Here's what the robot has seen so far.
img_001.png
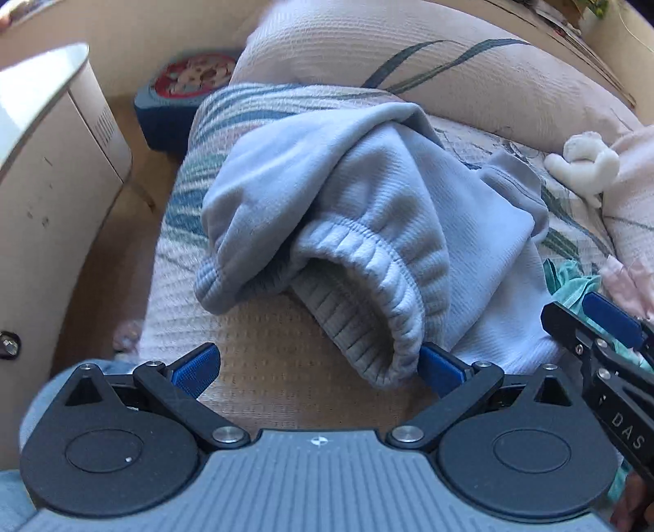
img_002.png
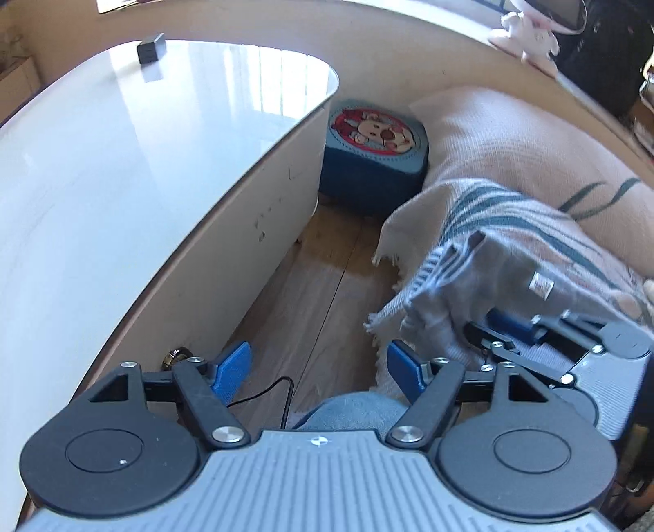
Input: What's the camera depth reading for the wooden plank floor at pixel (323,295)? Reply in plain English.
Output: The distance from the camera to the wooden plank floor at pixel (323,295) comes out to 68.1 cm.
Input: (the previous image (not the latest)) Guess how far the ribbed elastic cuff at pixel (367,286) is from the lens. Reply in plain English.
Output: Relative to the camera, the ribbed elastic cuff at pixel (367,286) sits at a depth of 13.7 cm.
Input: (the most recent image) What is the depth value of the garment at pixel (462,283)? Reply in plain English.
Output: The distance between the lens and the garment at pixel (462,283) is 23.5 cm.
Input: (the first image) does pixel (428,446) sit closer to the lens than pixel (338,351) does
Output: Yep.
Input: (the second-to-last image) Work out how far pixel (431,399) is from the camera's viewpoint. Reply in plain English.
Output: The z-distance from the camera to pixel (431,399) is 19.0 cm.
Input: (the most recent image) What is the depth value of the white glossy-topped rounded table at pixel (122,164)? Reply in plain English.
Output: The white glossy-topped rounded table at pixel (122,164) has a depth from the camera of 25.3 cm.
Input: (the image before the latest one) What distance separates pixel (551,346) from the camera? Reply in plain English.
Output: The depth of pixel (551,346) is 14.3 cm.
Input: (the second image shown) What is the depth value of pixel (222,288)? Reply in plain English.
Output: Pixel (222,288) has a depth from the camera of 32.7 cm.
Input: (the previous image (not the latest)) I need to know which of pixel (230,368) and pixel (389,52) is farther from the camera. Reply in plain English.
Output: When pixel (230,368) and pixel (389,52) are compared by camera distance, the farther is pixel (389,52).
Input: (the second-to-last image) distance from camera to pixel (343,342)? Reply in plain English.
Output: By my estimate, pixel (343,342) is 15.2 cm from the camera.
